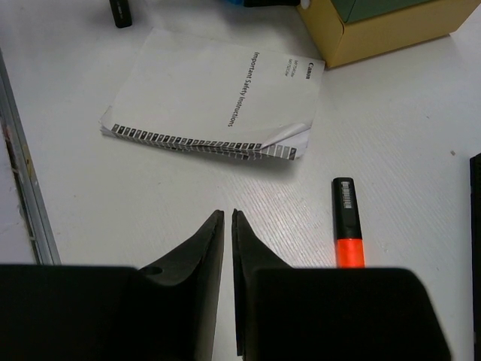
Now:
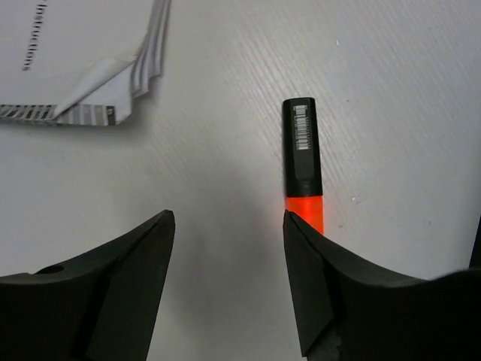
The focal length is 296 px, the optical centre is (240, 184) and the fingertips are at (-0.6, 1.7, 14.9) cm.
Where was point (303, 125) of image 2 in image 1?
[347, 193]
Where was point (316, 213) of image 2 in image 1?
[358, 252]
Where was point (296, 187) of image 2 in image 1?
[343, 232]
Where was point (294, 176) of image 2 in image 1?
[342, 224]
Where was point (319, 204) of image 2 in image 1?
[360, 245]
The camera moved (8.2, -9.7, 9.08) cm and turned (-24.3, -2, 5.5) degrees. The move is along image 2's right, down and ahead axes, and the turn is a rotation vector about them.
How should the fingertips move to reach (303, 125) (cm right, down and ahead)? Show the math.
Same point in image 1: (347, 193)
Lens distortion: small
Without the rotation = (347, 193) rotated by (24.3, 2, -5.5) degrees = (363, 48)
Shift in y = 48 − 125 = -77 px
Pixels from centre = 48 − 184 = -136 px
Depth = (focal length × move down − pixels from centre × move ahead) ÷ shift = (296 × (-9.7) − (-136) × 9.08) ÷ (-77) = (-2871.2 − (-1234.88)) ÷ (-77) = -1636.32 ÷ (-77) = 21.3 cm
Right of the camera = (x − centre x) × depth ÷ focal length = (303 − 240) × 21.3 ÷ 296 = 4.5 cm
Down from the camera = (y − centre y) × depth ÷ focal length = (125 − 184) × 21.3 ÷ 296 = -4.2 cm
From the fingertips = (right, down, depth) − fingertips = (4.5, -4.2, 21.3) − (-0.6, 1.7, 14.9) = (5.1, -5.9, 6.4) cm
Between the fingers? no
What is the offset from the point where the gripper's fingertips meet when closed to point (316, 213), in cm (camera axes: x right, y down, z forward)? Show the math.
Same point in image 1: (358, 252)
Lens distortion: small
Without the rotation = (358, 252) rotated by (24.3, 2, -5.5) degrees = (370, 112)
Shift in y = 112 − 213 = -101 px
Pixels from centre = 112 − 184 = -72 px
Depth = (focal length × move down − pixels from centre × move ahead) ÷ shift = (296 × (-9.7) − (-72) × 9.08) ÷ (-101) = (-2871.2 − (-653.76)) ÷ (-101) = -2217.44 ÷ (-101) = 22.0 cm
Right of the camera = (x − centre x) × depth ÷ focal length = (316 − 240) × 22.0 ÷ 296 = 5.6 cm
Down from the camera = (y − centre y) × depth ÷ focal length = (213 − 184) × 22.0 ÷ 296 = 2.2 cm
From the fingertips = (right, down, depth) − fingertips = (5.6, 2.2, 22.0) − (-0.6, 1.7, 14.9) = (6.2, 0.5, 7.1) cm
Between the fingers? no
